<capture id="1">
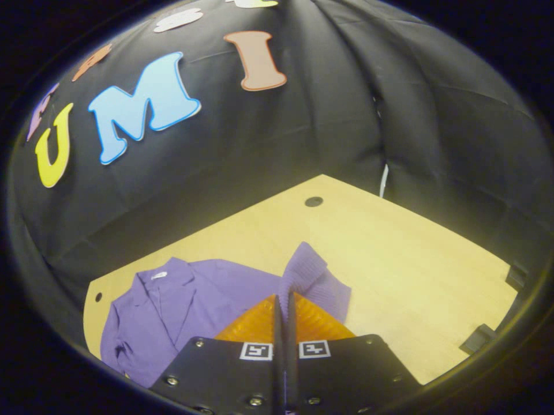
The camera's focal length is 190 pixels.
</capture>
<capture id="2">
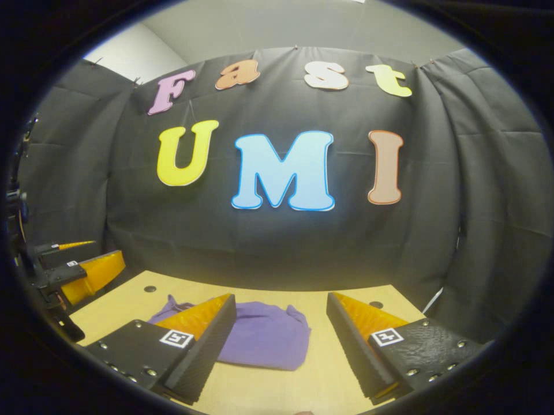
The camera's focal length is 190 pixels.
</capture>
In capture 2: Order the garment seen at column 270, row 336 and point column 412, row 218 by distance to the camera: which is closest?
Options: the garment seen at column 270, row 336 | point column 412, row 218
the garment seen at column 270, row 336
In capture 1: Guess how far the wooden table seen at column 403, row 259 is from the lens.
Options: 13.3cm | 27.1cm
27.1cm
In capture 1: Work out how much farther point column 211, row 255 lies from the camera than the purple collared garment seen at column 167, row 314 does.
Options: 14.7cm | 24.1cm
14.7cm
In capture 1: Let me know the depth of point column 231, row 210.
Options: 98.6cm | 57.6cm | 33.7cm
57.6cm
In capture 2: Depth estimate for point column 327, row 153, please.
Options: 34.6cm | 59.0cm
59.0cm
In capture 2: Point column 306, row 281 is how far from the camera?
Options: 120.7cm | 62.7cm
62.7cm
